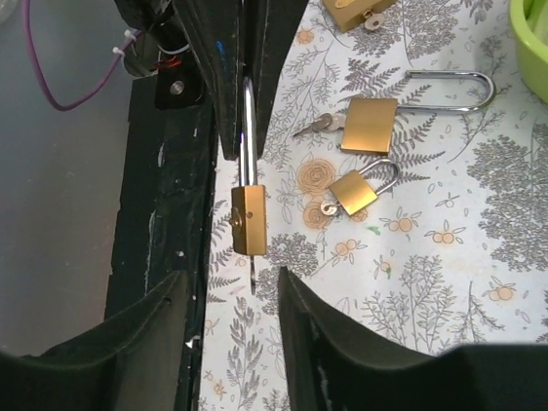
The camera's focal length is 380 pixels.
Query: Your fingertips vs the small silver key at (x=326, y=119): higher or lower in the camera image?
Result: lower
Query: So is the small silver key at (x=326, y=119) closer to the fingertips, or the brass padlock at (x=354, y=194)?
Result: the brass padlock
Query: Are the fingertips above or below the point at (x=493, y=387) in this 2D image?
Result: above
